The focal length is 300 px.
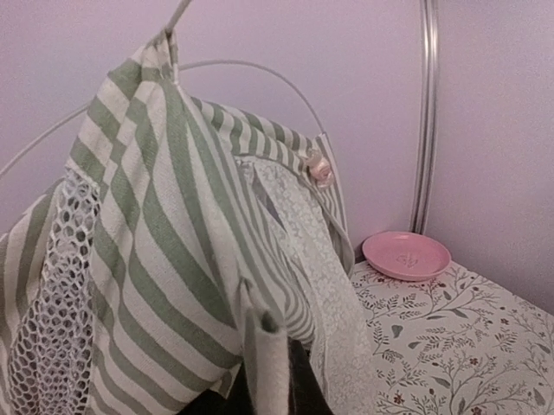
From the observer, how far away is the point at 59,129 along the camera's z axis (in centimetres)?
33.4

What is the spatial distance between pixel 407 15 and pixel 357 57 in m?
0.201

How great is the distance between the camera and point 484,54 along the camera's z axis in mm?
457

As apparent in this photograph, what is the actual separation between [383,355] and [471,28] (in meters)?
0.661

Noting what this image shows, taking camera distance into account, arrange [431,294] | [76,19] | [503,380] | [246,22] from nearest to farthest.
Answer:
[503,380] → [76,19] → [246,22] → [431,294]

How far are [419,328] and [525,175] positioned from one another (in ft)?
1.208

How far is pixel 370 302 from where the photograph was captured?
18.80 inches

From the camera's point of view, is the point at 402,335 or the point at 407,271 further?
the point at 407,271

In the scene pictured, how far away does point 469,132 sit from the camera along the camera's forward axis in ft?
1.780

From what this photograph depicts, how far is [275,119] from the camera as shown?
47.7 centimetres

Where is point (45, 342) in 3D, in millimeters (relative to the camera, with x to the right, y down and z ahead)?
(-109, 66, 100)

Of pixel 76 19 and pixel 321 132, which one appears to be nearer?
pixel 76 19

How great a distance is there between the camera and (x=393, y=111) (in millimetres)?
582

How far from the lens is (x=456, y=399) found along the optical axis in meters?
0.264

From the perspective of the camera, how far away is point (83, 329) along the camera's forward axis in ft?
0.338

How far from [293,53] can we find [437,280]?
0.510m

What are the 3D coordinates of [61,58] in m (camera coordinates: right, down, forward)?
(-0.299, -0.205, 0.306)
